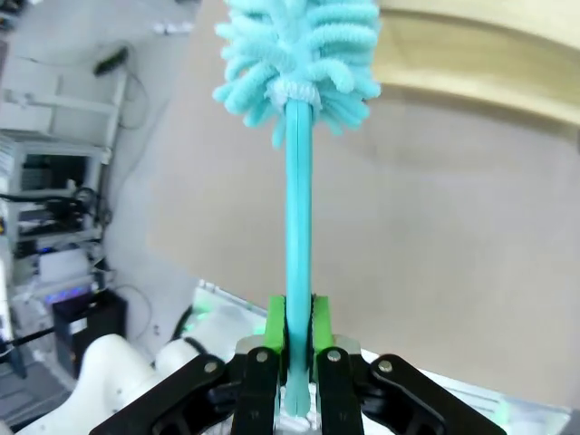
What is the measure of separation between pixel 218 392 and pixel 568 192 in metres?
0.58

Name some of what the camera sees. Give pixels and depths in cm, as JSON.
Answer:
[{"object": "teal duster", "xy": [296, 181], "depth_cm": 12.8}]

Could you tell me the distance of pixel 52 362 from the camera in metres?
2.61

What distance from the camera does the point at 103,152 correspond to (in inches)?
71.56

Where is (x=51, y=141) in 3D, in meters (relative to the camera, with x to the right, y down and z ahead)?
(-1.477, -0.491, 1.566)

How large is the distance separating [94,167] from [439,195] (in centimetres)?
198.7

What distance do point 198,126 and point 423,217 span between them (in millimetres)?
459

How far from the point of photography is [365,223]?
0.54m

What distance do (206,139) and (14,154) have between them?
142.7 centimetres

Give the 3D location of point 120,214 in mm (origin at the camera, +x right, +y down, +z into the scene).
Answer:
(-1108, -55, 1901)

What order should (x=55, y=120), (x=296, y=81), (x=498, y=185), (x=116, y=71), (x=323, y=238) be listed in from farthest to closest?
(x=55, y=120), (x=116, y=71), (x=323, y=238), (x=498, y=185), (x=296, y=81)

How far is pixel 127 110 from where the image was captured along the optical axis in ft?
5.98

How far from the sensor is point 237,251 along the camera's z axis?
0.62m

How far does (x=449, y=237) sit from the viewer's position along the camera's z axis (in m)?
0.49

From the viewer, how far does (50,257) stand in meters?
1.68

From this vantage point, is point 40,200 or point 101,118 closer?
point 40,200

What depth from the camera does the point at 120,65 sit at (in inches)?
71.69

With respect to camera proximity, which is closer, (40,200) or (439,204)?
(439,204)
